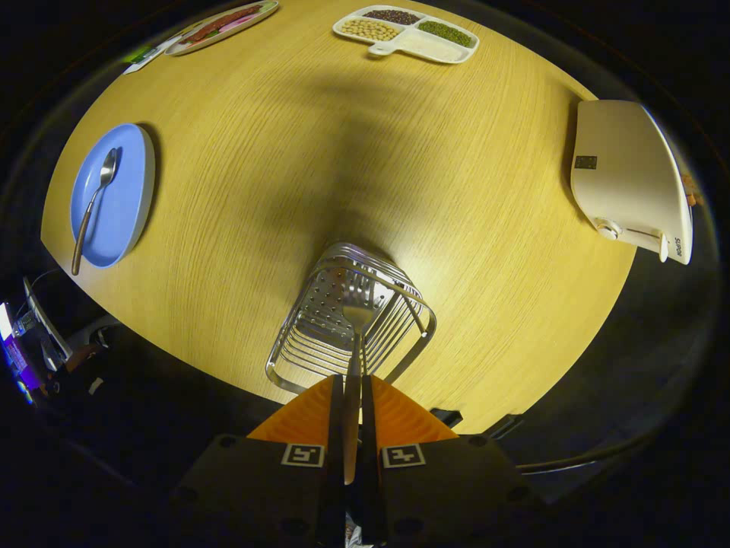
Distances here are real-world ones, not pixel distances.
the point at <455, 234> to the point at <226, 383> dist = 35 centimeters
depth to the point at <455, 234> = 21 centimeters
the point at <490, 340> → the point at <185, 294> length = 35 centimeters
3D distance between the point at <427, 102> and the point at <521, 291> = 24 centimeters
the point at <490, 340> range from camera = 25 centimeters
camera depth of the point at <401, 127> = 19 centimeters
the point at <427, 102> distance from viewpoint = 18 centimeters
